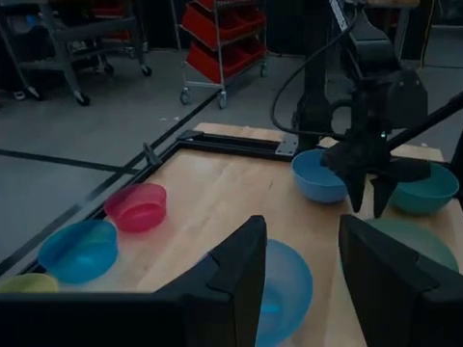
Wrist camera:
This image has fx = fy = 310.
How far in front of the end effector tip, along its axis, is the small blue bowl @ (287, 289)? about 29.4 cm
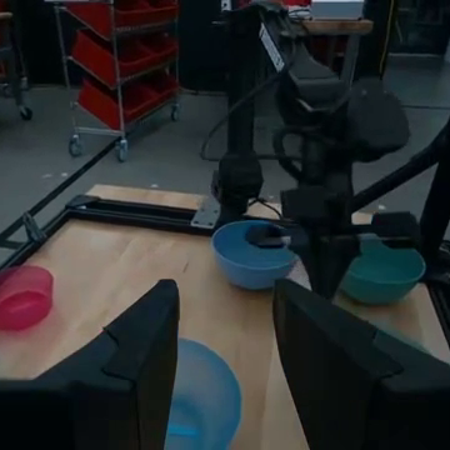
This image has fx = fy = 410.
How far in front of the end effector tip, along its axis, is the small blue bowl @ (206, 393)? about 29.6 cm
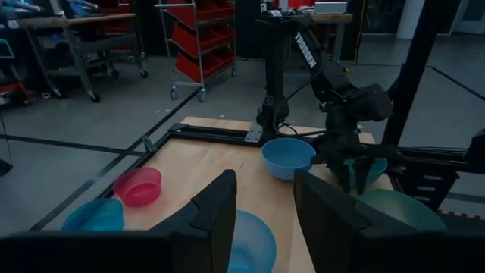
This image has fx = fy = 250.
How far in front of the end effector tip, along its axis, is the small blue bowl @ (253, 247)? about 28.9 cm
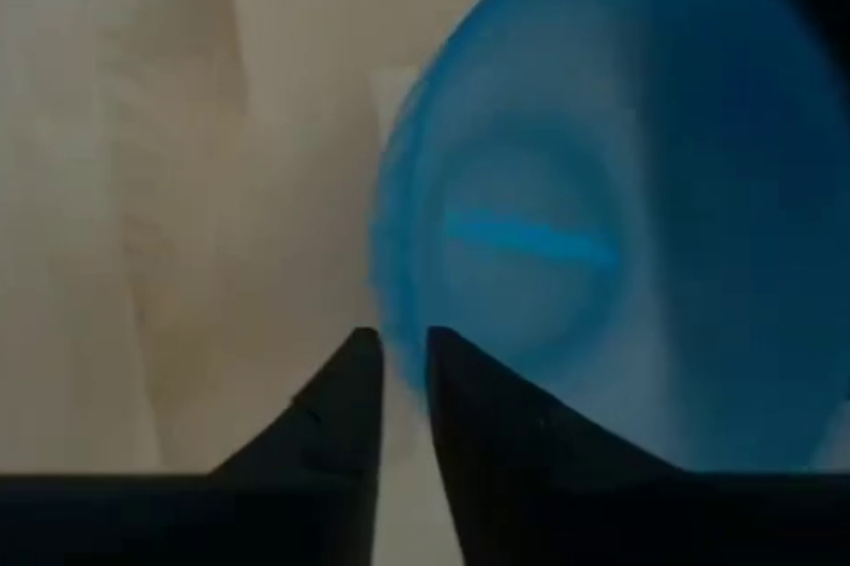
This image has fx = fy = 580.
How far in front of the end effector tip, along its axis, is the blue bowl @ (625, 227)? about 6.9 cm
